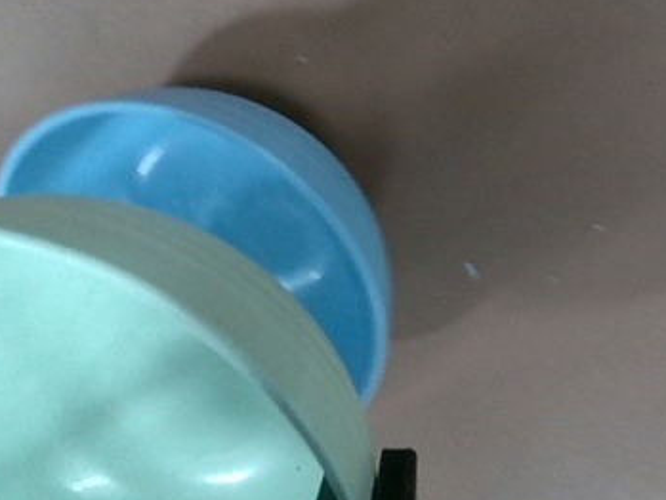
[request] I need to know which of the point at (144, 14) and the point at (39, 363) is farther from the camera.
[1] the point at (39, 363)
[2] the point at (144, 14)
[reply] 2
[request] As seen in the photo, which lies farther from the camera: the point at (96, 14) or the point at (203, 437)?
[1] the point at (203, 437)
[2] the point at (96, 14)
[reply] 2
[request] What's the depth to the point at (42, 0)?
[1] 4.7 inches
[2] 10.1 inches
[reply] 2
